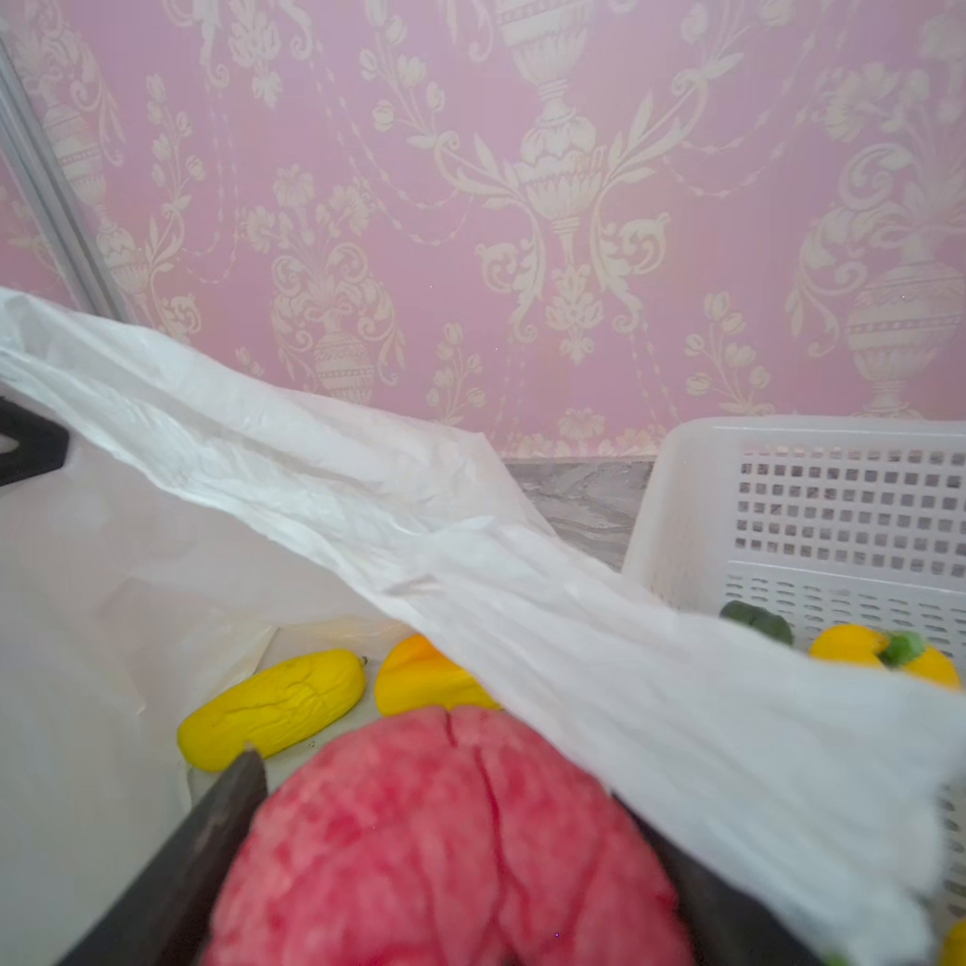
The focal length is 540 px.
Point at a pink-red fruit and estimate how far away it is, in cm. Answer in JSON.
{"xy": [439, 844], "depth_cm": 6.3}
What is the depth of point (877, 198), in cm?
43.3
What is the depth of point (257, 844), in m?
0.070
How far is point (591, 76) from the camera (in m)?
0.451
